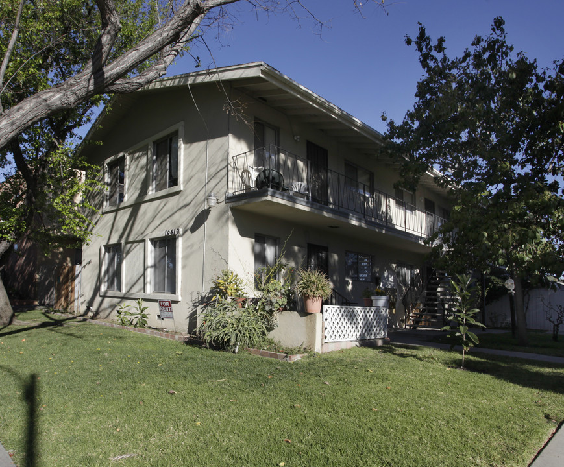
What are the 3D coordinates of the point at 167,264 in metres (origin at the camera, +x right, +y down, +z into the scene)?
(-3.20, 0.86, 11.84)

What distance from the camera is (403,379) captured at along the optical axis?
639cm

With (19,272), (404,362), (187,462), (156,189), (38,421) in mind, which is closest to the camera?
(187,462)

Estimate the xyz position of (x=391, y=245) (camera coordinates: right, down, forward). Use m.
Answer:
(4.06, 0.45, 15.74)

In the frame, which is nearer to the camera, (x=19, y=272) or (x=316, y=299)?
(x=316, y=299)

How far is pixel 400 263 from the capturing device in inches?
666

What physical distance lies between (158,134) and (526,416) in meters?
11.4

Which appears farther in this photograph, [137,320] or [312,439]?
[137,320]

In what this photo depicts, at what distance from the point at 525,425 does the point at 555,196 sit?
5943mm

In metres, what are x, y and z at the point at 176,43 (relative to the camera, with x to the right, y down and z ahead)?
(-1.67, -3.02, 6.70)

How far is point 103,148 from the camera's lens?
16.0 meters

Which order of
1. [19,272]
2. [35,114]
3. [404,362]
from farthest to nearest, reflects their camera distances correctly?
[19,272] → [404,362] → [35,114]

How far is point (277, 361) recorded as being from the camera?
7.55 meters

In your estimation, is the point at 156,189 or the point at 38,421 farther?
the point at 156,189

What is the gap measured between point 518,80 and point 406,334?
7.61 metres

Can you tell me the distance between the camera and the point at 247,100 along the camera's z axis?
10.9 m

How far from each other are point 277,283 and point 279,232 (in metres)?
2.15

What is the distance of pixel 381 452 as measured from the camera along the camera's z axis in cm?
376

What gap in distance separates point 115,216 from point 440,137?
35.1 ft

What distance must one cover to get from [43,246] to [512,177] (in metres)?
13.4

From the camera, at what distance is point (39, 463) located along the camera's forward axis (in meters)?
3.57

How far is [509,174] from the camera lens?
32.2 feet

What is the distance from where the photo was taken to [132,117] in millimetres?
14328
